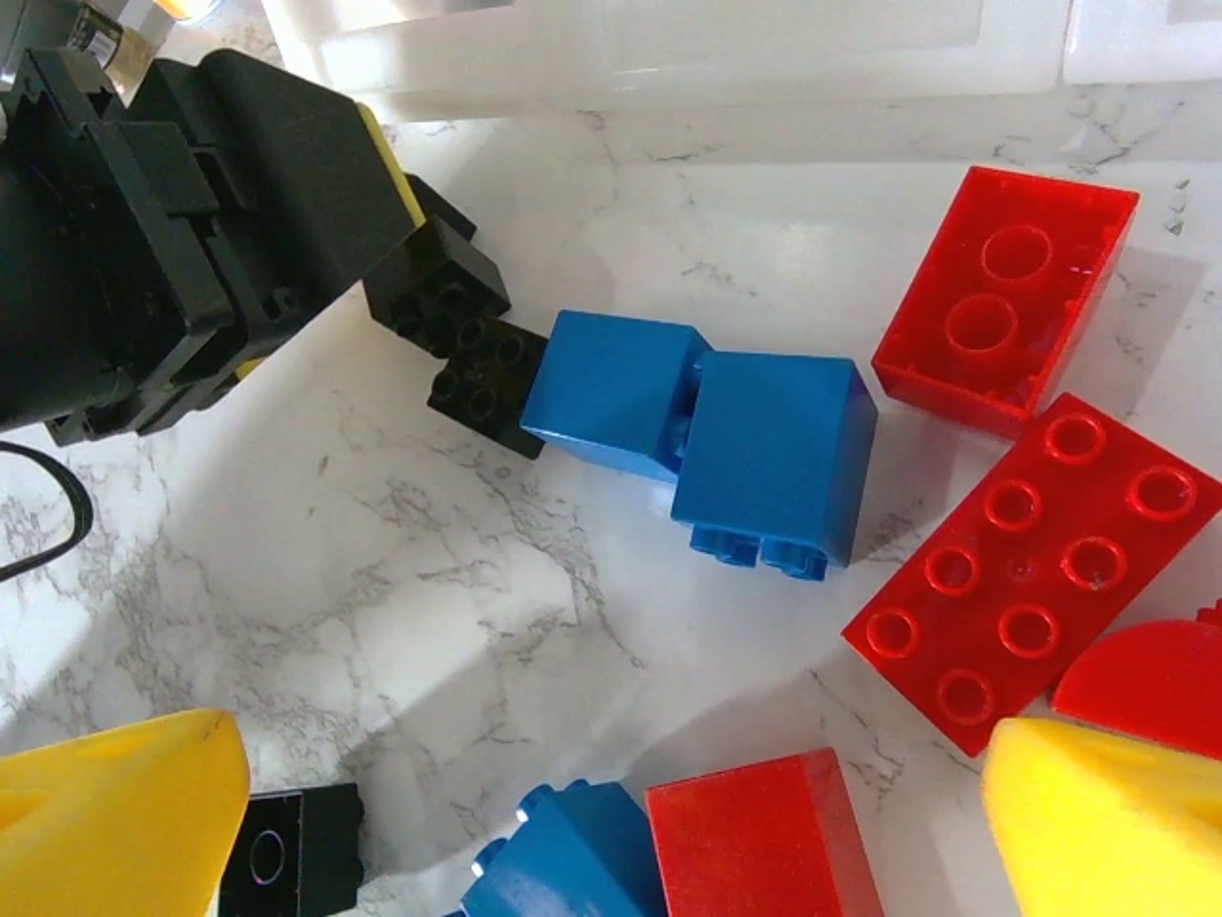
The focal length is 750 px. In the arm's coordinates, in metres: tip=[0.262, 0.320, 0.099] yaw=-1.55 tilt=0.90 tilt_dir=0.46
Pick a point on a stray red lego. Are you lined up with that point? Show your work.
Stray red lego: pixel (757, 839)
Where the gripper would land if lowered vertically: (756, 751)
Offset right in the picture ≈ -0.001 m
Offset up in the picture ≈ -0.015 m
Picture right, in the arm's axes = (cos(yaw), sin(yaw)) = (cos(-1.55), sin(-1.55)) = (0.021, -1.000)
Picture up, in the arm's axes = (-sin(yaw), cos(yaw)) = (1.000, 0.021)
Move = offset right · picture right + offset up · picture up = -0.001 · (0.021, -1.000) + (-0.015) · (1.000, 0.021) = (-0.015, 0.001) m
New position = tip + move = (0.262, 0.320) + (-0.015, 0.001) = (0.247, 0.321) m
Distance to move = √((-0.015)² + 0.001²) = 0.015 m
Lined up (within 0.02 m)? 0.015 < 0.02, so yes
